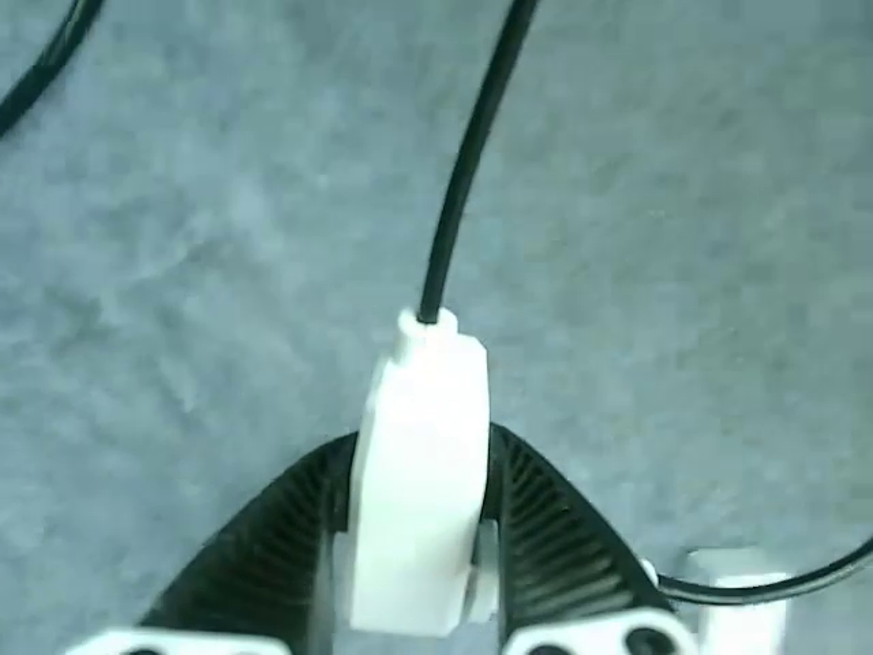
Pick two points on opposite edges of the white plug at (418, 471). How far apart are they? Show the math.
Actual span ≈ 2.4 cm
Opposite edges: (354, 463), (486, 480)
Apparent span = √((486 − 354)² + (480 − 463)²) = 133 px
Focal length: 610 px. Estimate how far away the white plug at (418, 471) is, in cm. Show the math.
Distance from the camera = focal length × actual span ÷ apparent span = 610 × 2.4 ÷ 133 = 11.0 cm
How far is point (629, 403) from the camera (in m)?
0.199
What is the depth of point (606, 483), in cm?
20.4
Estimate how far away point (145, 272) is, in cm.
16.3
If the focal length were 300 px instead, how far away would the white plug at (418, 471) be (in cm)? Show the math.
Distance from the camera = focal length × actual span ÷ apparent span = 300 × 2.4 ÷ 133 = 5.4 cm
